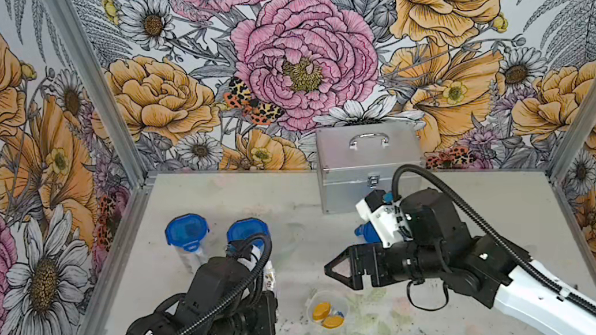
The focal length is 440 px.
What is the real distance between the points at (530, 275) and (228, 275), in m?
0.357
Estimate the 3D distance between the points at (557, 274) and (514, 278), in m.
0.605
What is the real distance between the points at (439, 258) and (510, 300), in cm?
9.8
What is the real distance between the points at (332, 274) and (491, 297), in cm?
24.6
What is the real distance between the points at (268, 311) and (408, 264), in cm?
21.4
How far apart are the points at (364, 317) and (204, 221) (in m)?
0.406
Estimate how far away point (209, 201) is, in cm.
117.8
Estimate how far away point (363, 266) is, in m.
0.646
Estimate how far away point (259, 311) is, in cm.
64.5
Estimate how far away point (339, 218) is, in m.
1.146
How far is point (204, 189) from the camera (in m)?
1.203
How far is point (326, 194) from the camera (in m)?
1.090
